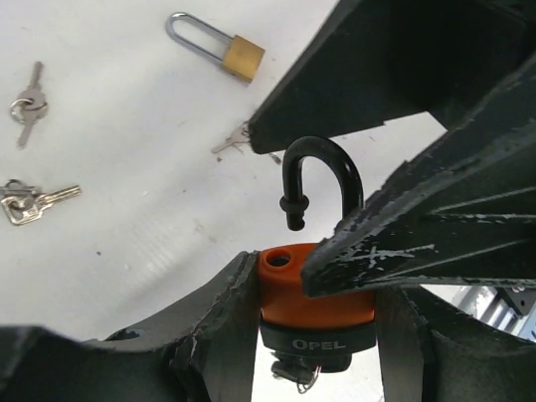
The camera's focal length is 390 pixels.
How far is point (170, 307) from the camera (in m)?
0.091
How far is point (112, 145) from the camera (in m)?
0.261
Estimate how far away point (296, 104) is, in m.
0.143
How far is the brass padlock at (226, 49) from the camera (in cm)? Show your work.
True size ≈ 7.4 cm
Edge pixels: (169, 19), (258, 66)
Size in the image = sqrt((258 - 169)^2 + (66 - 19)^2) = 101 px
Distance = focal length * true size / size in the image = 390 * 7.4 / 101 = 28.6 cm
